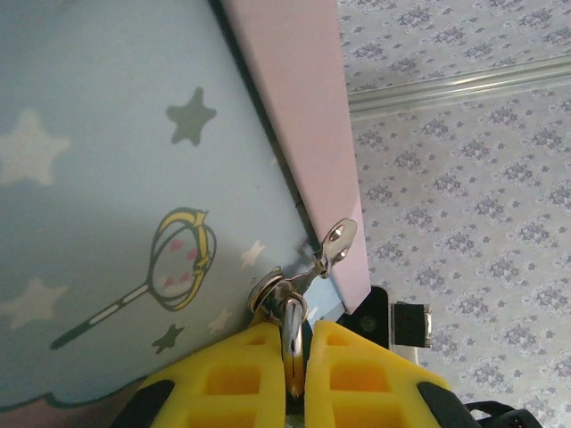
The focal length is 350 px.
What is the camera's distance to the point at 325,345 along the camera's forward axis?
7.7 cm

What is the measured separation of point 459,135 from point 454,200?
0.443ft

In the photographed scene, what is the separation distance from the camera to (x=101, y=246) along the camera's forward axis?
0.047 meters

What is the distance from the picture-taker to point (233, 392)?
7.2 centimetres

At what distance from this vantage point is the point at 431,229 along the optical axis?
665mm

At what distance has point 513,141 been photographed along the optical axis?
675mm

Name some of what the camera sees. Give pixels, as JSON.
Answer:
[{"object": "pink lid", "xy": [294, 107]}]

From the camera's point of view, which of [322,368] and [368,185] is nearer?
[322,368]

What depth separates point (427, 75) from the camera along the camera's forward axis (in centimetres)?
68.1

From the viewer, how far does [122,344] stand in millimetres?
59

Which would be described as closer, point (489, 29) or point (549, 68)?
point (489, 29)

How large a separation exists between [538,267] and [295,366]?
709 mm

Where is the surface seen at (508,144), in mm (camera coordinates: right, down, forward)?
(425, -136, 675)

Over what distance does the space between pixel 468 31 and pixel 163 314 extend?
683 millimetres

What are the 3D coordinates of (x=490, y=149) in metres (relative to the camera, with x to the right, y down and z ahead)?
(0.391, -0.127, 0.678)

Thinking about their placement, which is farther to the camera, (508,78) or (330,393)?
(508,78)

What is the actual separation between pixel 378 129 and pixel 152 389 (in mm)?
723

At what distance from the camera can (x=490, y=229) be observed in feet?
2.126
